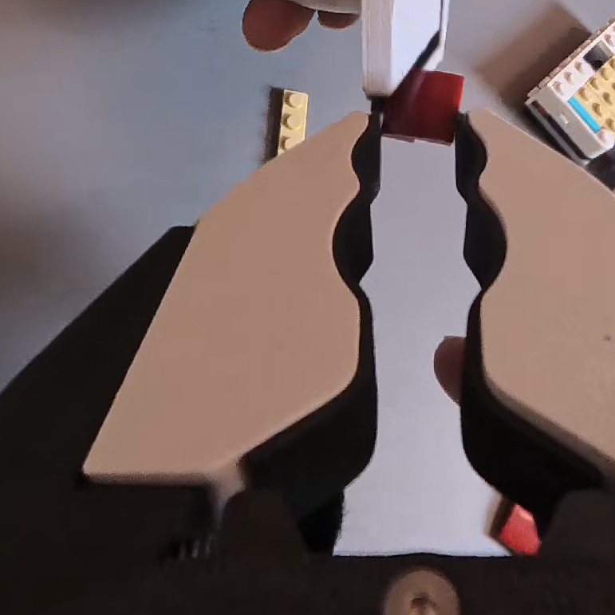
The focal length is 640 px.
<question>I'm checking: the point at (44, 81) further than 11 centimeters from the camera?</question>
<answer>yes</answer>
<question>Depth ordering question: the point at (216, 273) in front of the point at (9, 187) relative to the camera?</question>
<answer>yes</answer>
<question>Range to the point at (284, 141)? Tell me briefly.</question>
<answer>Somewhere near 20.1 centimeters.</answer>
